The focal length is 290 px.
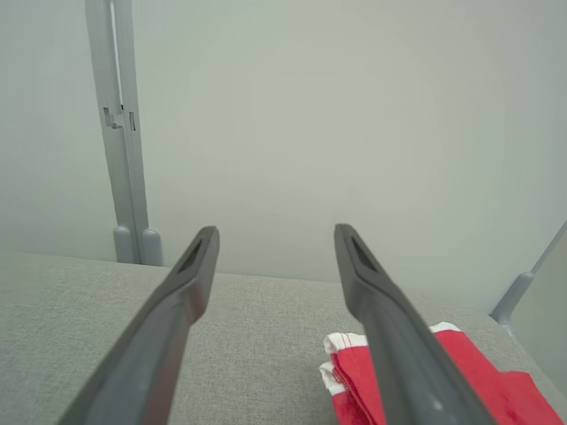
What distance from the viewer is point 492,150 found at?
577 millimetres

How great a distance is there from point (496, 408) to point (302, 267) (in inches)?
18.98

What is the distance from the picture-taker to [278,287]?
0.386 meters

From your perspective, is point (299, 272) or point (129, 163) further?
point (299, 272)

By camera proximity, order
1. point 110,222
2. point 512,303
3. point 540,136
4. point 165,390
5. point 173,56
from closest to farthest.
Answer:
point 165,390
point 173,56
point 540,136
point 110,222
point 512,303

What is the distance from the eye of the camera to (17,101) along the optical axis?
517mm

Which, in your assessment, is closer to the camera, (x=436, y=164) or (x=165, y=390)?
(x=165, y=390)

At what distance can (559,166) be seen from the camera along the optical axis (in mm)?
593

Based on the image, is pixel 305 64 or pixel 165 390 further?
pixel 305 64

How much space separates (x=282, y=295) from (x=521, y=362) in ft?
0.941

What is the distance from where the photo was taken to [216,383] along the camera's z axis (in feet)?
0.826

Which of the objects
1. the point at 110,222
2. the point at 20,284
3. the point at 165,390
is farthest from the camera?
the point at 110,222

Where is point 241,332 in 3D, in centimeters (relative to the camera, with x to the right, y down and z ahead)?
(-4.4, 12.8, 30.6)

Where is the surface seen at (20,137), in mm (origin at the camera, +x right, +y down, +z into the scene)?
(-537, -153, 551)

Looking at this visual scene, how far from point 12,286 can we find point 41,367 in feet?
0.439

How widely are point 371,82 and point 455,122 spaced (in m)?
0.178

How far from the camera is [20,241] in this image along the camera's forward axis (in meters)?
0.669

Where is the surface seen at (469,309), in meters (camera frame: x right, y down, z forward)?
(0.266, 0.138, 0.427)

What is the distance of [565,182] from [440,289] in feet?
1.124

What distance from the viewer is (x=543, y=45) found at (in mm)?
489

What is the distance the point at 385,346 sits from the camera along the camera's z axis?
69 mm

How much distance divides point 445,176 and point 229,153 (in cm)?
43.4

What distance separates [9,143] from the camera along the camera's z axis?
55.5 centimetres
